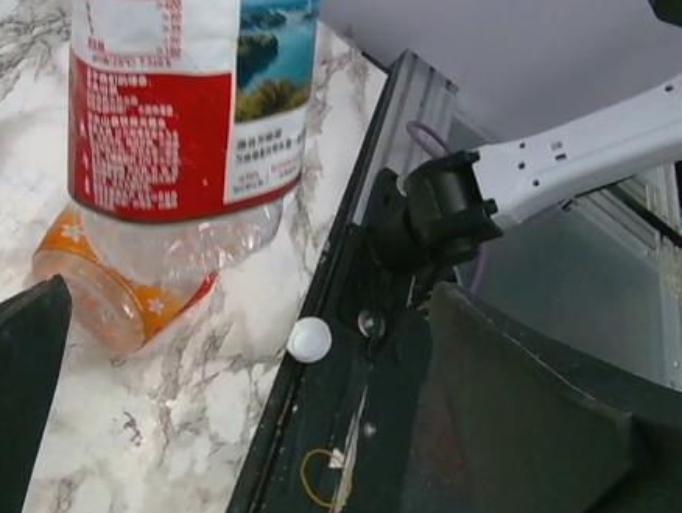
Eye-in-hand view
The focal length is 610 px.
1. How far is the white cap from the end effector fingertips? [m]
0.403
